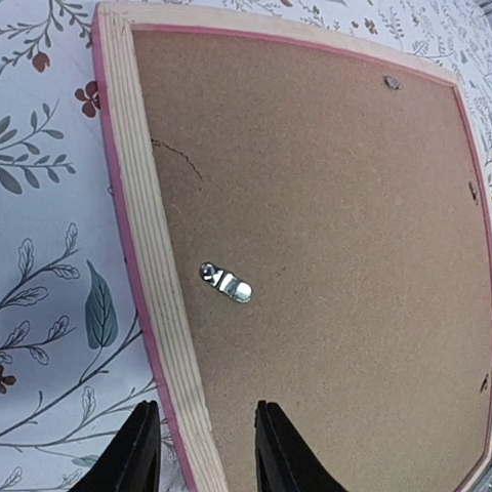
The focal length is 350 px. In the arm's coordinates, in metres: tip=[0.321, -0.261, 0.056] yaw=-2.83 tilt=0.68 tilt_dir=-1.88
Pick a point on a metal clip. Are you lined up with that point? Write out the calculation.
Metal clip: pixel (217, 277)
Where the gripper would land, going straight down: (171, 386)
Error right in the picture ≈ 0.023 m
Error up in the picture ≈ 0.042 m
Picture right, in the arm's axes = (cos(yaw), sin(yaw)) = (cos(-2.83), sin(-2.83)) = (-0.952, -0.307)
Picture up, in the arm's axes = (-sin(yaw), cos(yaw)) = (0.307, -0.952)
Move = error right · picture right + error up · picture up = 0.023 · (-0.952, -0.307) + 0.042 · (0.307, -0.952) = (-0.009, -0.047) m
Target = tip + move = (0.321, -0.261) + (-0.009, -0.047) = (0.312, -0.308) m
Distance to move = √((-0.009)² + (-0.047)²) = 0.048 m
Lined up (within 0.02 m)? 0.048 ≥ 0.02, so no
